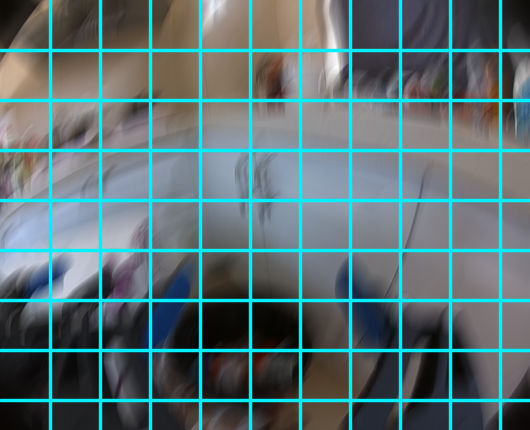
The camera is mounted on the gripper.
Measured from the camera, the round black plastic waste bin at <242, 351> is 0.39 m away.
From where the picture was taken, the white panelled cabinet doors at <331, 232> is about 0.35 m away.
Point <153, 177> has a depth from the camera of 0.66 m.
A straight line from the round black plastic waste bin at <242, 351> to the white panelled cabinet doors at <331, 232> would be 0.33 m long.
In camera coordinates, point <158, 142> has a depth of 0.62 m.
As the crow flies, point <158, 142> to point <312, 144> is 0.58 m.
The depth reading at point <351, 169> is 0.27 m.
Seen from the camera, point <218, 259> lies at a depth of 0.99 m.
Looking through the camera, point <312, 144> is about 0.27 m away.
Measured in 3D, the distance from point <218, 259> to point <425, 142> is 0.98 m.
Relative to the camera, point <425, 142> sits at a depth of 0.14 m.
